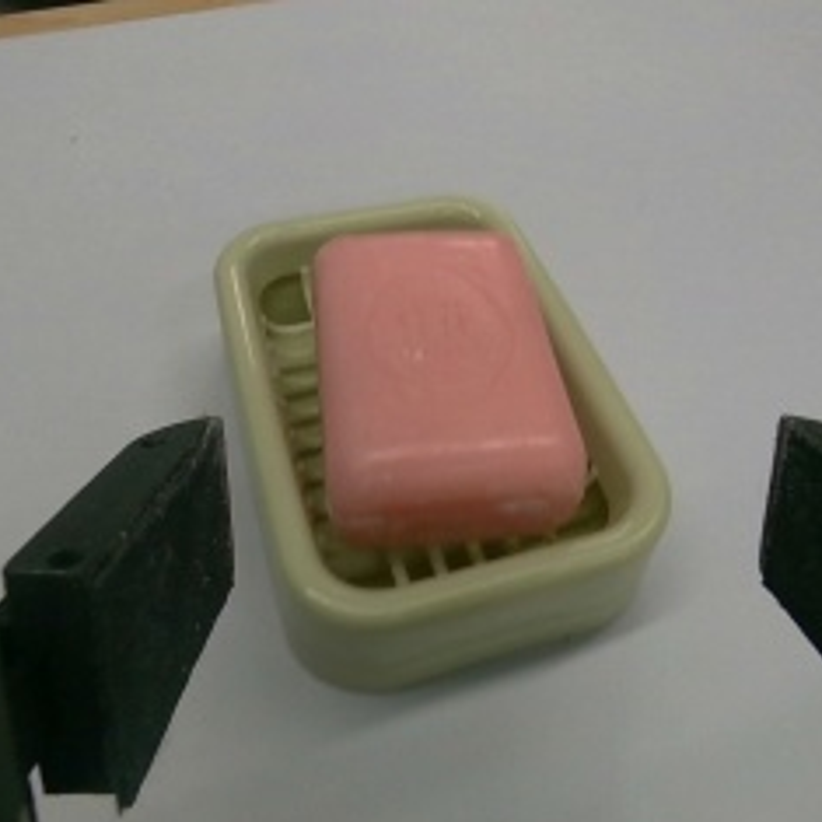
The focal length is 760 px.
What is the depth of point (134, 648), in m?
0.07
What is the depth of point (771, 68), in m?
0.34
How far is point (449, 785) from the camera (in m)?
0.15
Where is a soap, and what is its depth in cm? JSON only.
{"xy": [445, 383], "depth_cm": 16.1}
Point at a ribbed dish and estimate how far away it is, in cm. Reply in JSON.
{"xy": [463, 620], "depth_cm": 15.0}
